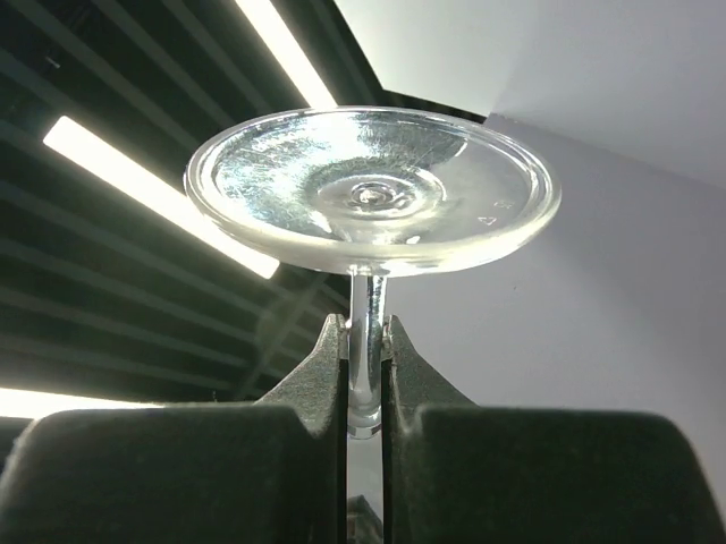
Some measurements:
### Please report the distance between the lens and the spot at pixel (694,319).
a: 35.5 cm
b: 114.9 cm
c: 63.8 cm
c

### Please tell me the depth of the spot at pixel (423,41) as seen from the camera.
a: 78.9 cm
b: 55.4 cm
a

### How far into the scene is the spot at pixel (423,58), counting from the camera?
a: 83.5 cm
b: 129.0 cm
a

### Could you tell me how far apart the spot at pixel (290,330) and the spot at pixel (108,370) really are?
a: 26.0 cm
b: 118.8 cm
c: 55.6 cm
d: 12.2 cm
b

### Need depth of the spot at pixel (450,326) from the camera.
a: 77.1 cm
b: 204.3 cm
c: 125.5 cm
a

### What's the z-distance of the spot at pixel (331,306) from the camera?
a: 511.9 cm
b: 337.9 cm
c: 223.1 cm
b

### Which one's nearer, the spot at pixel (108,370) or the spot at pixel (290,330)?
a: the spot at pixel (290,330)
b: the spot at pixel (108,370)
b

